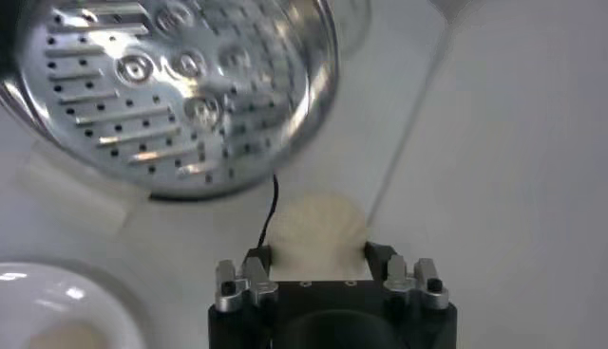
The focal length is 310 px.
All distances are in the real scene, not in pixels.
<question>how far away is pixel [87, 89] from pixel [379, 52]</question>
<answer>around 52.0 cm</answer>
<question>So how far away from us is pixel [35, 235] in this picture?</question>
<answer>around 37.8 cm</answer>
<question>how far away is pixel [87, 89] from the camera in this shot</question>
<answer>around 29.5 cm</answer>
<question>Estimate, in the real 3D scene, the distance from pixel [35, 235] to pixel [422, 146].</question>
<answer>around 62.9 cm</answer>
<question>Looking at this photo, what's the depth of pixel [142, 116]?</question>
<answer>around 31.0 cm</answer>
